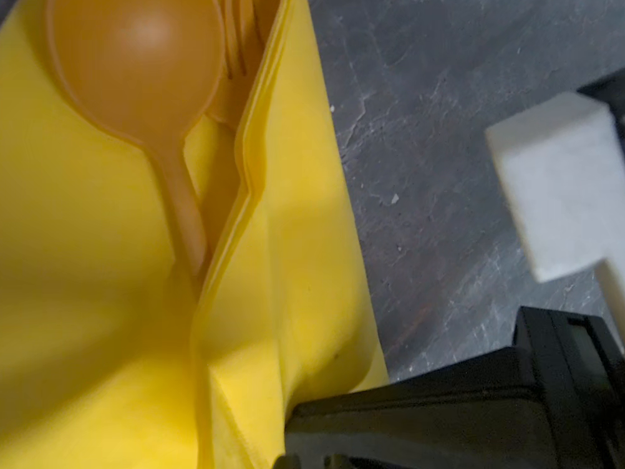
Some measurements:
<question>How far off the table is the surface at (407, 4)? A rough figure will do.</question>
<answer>0 cm.</answer>
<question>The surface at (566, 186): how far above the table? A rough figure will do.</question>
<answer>9 cm.</answer>
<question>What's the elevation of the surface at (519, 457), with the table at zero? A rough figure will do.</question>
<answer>8 cm.</answer>
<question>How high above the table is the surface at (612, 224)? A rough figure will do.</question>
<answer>9 cm.</answer>
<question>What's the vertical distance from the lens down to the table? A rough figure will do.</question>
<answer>12 cm.</answer>
